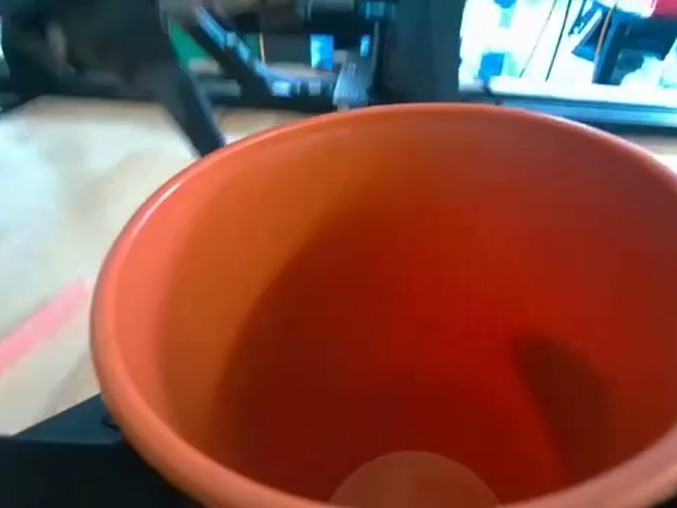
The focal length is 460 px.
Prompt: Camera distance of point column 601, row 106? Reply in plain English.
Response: 0.460 metres or so.

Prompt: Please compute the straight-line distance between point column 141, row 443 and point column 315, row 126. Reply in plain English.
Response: I get 0.066 metres.

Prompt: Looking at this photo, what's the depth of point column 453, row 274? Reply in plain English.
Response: That's 0.106 metres.

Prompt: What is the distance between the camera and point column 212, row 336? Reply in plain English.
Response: Somewhere near 0.085 metres.

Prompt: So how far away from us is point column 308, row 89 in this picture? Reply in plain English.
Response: It's 0.438 metres away.

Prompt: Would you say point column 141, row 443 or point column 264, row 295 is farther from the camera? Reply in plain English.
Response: Point column 264, row 295 is more distant.

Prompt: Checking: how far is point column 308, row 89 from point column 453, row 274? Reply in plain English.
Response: ~0.373 metres

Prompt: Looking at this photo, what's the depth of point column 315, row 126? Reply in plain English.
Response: Roughly 0.094 metres from the viewpoint.

